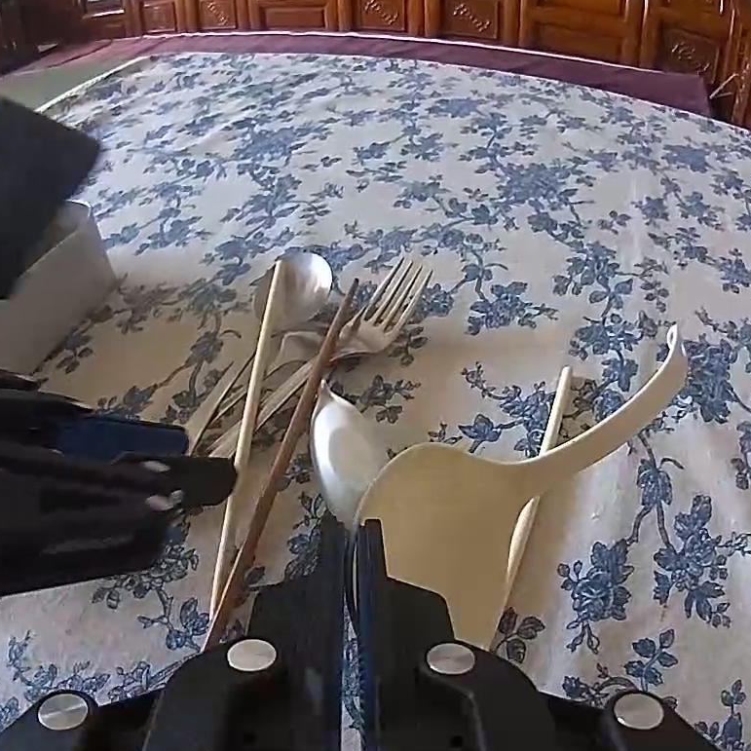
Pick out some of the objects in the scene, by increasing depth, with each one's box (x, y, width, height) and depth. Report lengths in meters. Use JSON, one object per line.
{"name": "cream plastic ladle", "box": [357, 326, 331, 324], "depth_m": 0.150}
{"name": "wooden chopstick", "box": [204, 281, 155, 370], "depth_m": 0.208}
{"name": "metal spoon", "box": [310, 384, 81, 143], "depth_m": 0.240}
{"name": "metal spoon", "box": [184, 249, 150, 201], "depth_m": 0.315}
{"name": "metal fork", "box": [210, 257, 223, 200], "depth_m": 0.315}

